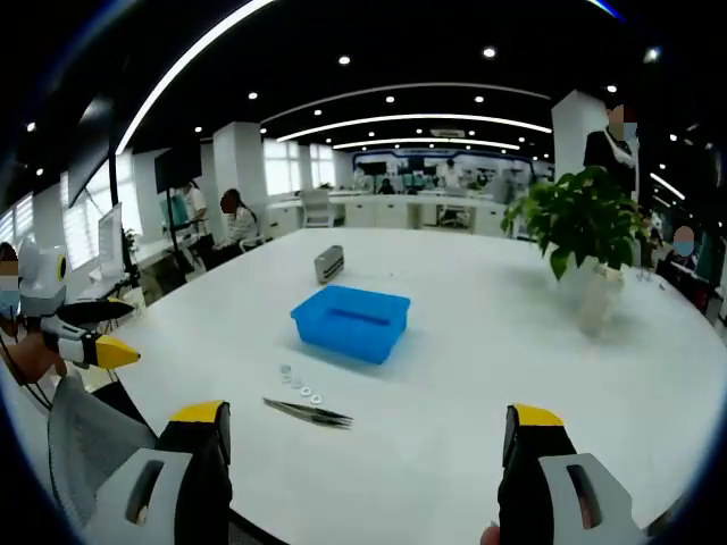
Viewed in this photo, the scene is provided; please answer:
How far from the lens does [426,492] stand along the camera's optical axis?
0.530 feet

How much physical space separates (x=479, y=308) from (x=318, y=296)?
322 millimetres

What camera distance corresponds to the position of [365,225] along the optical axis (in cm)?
286.7

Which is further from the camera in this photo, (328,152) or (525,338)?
(328,152)

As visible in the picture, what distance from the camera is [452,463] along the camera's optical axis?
0.186 meters

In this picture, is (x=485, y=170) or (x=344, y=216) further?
(x=485, y=170)

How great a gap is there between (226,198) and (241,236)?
0.428m

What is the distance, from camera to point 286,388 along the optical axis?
0.968 feet

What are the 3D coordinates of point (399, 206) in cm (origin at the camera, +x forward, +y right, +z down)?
(265.0, 37.8, -97.8)

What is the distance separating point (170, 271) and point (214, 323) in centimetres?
211.8

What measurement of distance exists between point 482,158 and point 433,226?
2209mm

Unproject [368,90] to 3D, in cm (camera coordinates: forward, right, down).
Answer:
(293.5, 3.0, -331.0)

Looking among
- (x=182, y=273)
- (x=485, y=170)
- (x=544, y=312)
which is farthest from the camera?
(x=485, y=170)

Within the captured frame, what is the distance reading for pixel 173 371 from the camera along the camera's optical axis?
0.992 ft

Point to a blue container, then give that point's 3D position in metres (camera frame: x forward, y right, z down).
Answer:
(350, 320), at (0.437, -0.030, 0.057)

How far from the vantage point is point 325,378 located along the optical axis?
31.3cm

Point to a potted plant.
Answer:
(579, 234)

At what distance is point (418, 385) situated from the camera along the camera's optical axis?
29.2cm

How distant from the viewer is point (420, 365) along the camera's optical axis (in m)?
0.328
